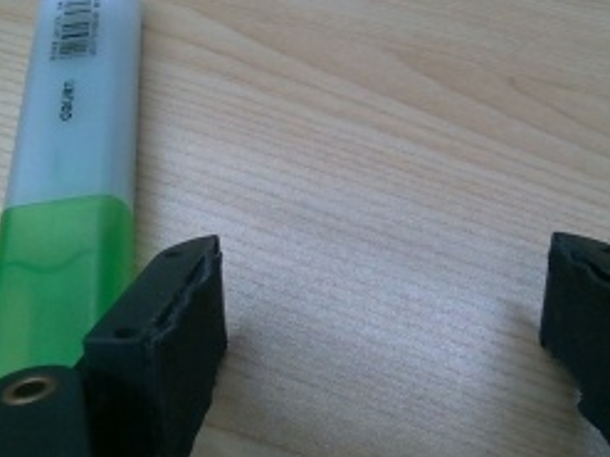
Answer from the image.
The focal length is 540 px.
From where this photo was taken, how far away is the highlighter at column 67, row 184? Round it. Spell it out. Eleven centimetres.
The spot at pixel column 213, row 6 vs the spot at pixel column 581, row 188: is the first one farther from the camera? Yes.
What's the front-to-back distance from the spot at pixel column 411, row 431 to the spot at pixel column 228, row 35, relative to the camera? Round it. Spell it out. Six centimetres.
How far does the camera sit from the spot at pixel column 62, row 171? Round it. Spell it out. Eleven centimetres.
